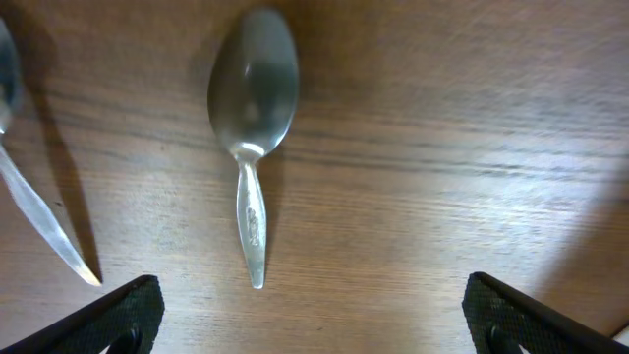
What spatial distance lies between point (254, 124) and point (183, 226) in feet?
0.239

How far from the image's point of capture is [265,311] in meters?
0.182

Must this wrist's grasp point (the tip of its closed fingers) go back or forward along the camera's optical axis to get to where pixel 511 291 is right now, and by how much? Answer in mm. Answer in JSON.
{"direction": "back", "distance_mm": 18}

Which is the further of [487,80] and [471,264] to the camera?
[471,264]

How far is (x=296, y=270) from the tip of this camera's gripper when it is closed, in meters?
0.067

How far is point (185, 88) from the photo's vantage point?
0.107 metres

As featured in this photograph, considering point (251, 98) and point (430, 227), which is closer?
point (251, 98)

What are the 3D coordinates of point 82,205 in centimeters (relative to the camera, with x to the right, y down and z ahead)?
(-10.2, 1.2, 13.7)

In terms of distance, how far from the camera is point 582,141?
4.60 inches

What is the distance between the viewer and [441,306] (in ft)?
0.582

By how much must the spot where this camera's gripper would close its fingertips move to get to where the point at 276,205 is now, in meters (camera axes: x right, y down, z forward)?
(-0.016, -0.022, 0.040)

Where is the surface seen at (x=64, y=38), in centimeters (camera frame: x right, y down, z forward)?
(-7.8, -4.3, 9.8)

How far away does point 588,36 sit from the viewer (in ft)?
0.316

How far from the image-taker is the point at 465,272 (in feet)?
0.526

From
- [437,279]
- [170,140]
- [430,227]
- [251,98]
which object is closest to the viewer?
[251,98]

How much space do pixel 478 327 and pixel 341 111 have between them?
0.255 ft

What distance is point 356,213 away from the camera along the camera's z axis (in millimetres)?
138

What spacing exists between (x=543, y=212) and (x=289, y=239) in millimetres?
112

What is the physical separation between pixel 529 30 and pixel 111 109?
0.456 feet

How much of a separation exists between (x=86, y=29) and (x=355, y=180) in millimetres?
102

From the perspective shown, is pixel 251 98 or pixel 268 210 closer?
pixel 251 98

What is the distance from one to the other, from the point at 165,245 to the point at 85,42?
0.091 metres

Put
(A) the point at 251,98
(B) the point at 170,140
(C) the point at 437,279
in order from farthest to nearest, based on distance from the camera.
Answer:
(C) the point at 437,279 > (B) the point at 170,140 > (A) the point at 251,98

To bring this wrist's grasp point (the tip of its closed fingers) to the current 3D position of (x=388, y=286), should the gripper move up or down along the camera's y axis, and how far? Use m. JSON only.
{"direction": "down", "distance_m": 0.023}

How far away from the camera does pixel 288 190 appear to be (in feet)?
0.430

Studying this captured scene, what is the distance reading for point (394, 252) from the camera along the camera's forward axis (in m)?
0.152

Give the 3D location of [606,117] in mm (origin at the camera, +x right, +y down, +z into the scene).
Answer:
(103, -21, 111)
